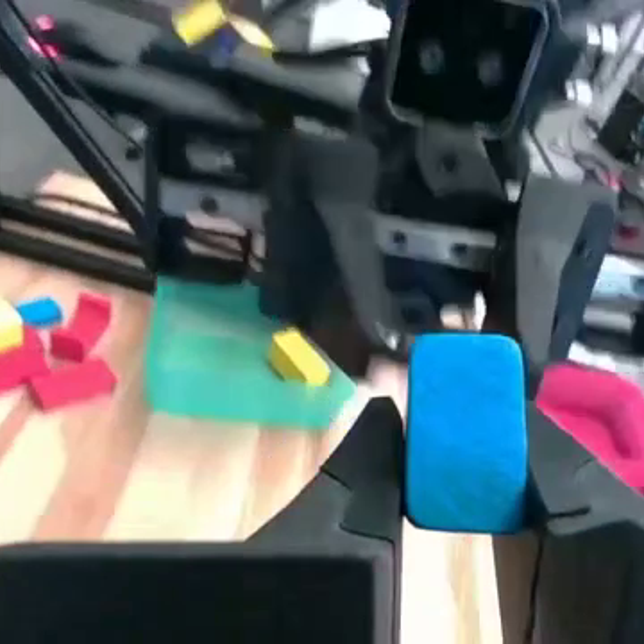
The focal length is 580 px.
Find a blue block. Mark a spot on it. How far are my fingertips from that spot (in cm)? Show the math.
Where the fingertips would meet: pixel (422, 424), depth ≈ 10.9 cm
Blue block: pixel (467, 440), depth ≈ 7.6 cm
Ahead = object depth - fingertip depth = 7.6 - 10.9 = -3.3 cm
Right of the fingertips ≈ 0.3 cm
Down from the fingertips ≈ -0.3 cm
Total distance = sqrt(ahead^2 + right^2 + down^2) = sqrt((-3.3)^2 + 0.3^2 + (-0.3)^2) = 3.3 cm
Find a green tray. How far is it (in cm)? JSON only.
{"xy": [211, 381], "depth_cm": 47.9}
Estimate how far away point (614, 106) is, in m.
4.465
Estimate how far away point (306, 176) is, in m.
0.158
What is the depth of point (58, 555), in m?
0.034
